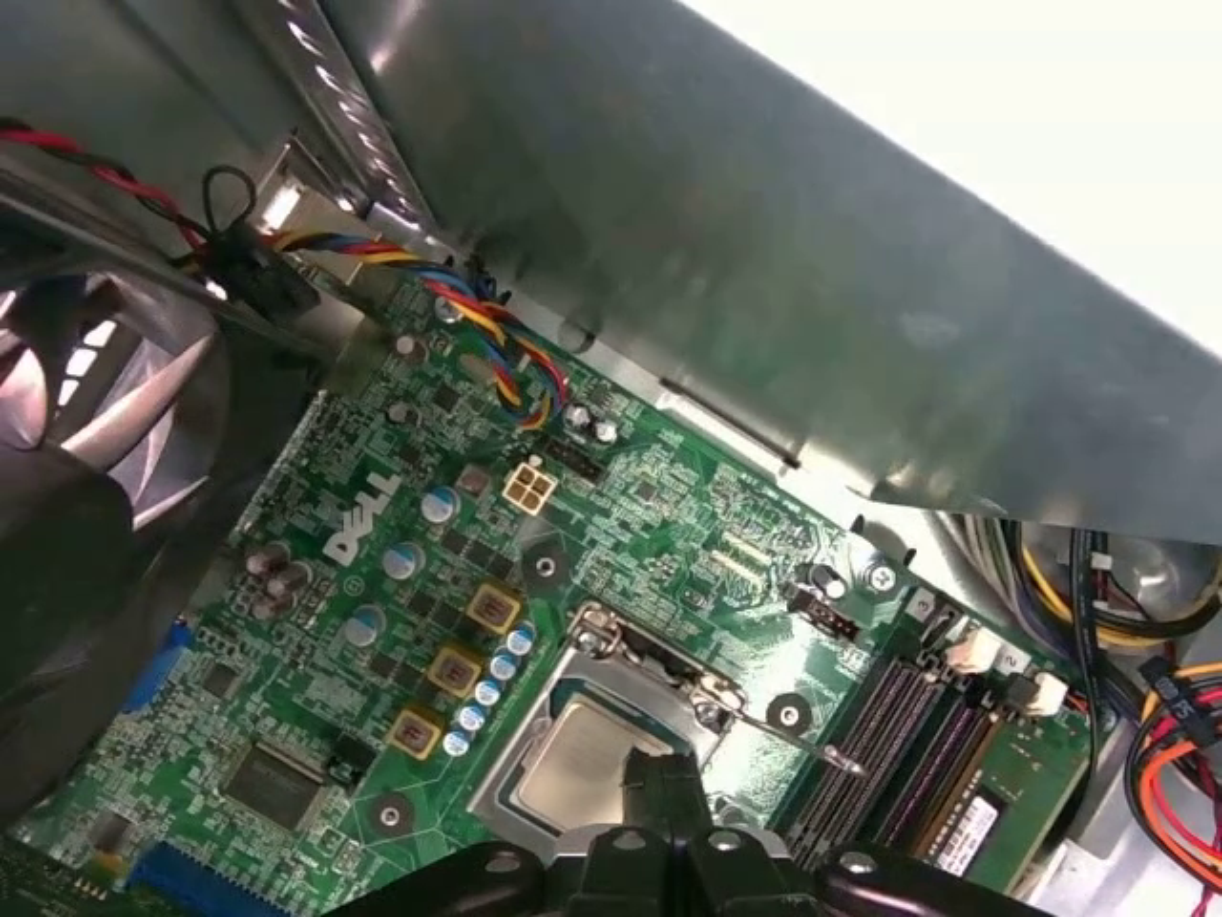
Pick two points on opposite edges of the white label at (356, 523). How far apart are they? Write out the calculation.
Physical span ≈ 2.4 cm
Edge pixels: (335, 559), (384, 477)
Span in the image = sqrt((384 - 335)^2 + (559 - 477)^2) = 96 px
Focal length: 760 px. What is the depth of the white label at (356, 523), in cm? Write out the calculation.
Distance from the camera = focal length * physical span / span in the image = 760 * 2.4 / 96 = 19.0 cm
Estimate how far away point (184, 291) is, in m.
0.091
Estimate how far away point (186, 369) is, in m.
0.116
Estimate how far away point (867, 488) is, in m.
0.185
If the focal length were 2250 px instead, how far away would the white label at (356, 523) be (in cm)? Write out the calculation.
Distance from the camera = focal length * physical span / span in the image = 2250 * 2.4 / 96 = 56.2 cm
